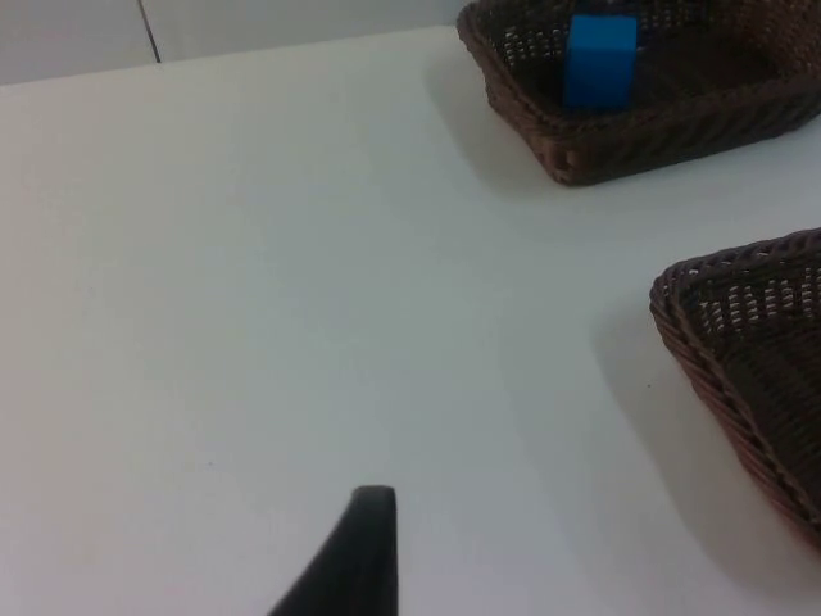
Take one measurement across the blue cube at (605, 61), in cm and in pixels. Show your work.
Actual size ≈ 5.0 cm
Endpoints: (566, 59), (634, 64)
Apparent size = √((634 - 566)² + (64 - 59)²) = 68 px
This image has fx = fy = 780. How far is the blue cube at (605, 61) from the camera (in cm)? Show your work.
Distance = focal length · actual size / apparent size = 780 · 5.0 / 68 = 57.4 cm
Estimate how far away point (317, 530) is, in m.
0.424
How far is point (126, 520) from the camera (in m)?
0.431
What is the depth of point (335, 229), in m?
0.577
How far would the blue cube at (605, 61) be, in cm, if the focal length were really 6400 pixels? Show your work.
Distance = focal length · actual size / apparent size = 6400 · 5.0 / 68 = 470.6 cm
